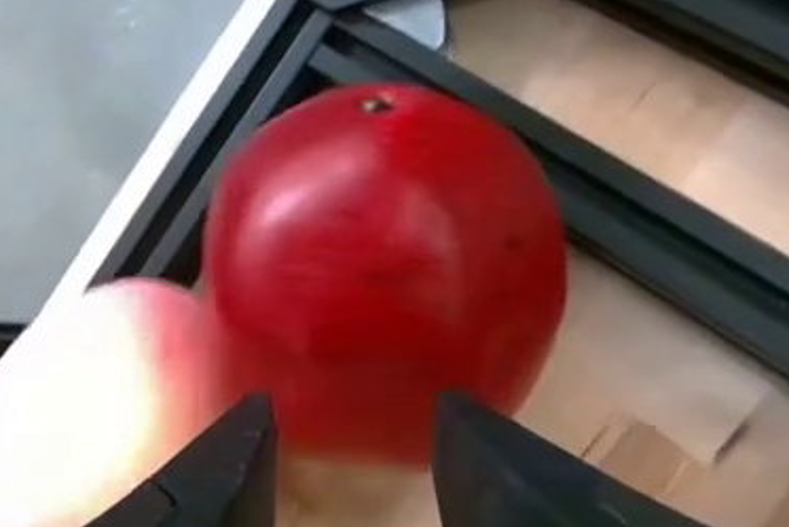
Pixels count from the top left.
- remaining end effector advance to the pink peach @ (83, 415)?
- 3.4 cm or so.
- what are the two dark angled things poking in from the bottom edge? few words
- gripper fingers
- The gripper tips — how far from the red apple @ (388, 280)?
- The fingertips are 2.6 cm from the red apple @ (388, 280).
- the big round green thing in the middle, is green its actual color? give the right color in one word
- Red
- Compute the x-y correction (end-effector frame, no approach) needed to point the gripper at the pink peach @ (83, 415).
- It needs 5.7 cm to the left and 2.0 cm down.
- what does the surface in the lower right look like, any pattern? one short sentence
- It looks like pale wood with some darker brown patches.
